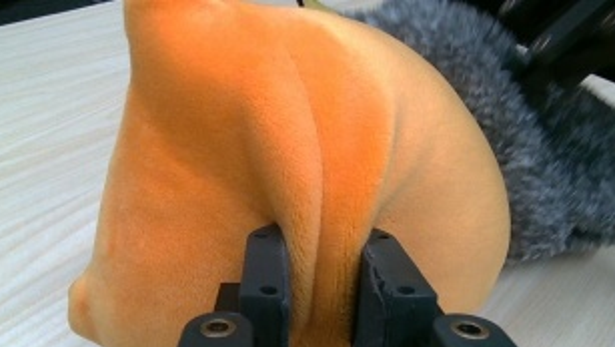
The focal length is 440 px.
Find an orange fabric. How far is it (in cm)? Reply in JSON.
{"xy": [321, 249], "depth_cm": 9.7}
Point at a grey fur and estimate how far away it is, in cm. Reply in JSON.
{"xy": [557, 151], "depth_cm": 16.9}
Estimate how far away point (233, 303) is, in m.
0.089
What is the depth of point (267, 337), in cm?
7.9
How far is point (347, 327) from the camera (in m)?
0.100
